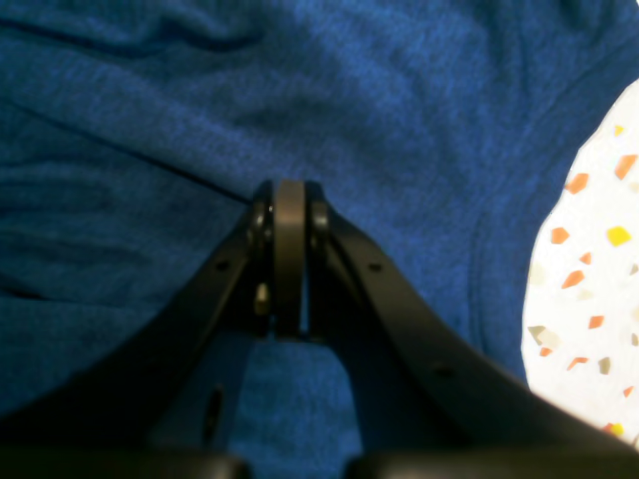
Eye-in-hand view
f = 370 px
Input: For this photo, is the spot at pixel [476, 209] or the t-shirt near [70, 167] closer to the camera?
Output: That's the t-shirt near [70, 167].
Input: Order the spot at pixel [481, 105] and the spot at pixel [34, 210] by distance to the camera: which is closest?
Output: The spot at pixel [34, 210].
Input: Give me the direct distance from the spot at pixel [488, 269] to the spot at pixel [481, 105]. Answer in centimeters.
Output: The distance is about 7.3 cm.
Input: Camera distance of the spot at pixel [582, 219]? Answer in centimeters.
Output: Roughly 18.2 cm.
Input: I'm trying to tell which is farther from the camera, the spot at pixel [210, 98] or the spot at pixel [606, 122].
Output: The spot at pixel [606, 122], I'd say.
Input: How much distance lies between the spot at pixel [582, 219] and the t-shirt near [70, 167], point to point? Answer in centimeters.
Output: I'd say 22.9 cm.
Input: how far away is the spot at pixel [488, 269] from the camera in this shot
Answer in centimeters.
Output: Approximately 17.5 cm.
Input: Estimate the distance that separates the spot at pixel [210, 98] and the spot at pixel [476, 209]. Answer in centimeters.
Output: They're about 12.4 cm apart.
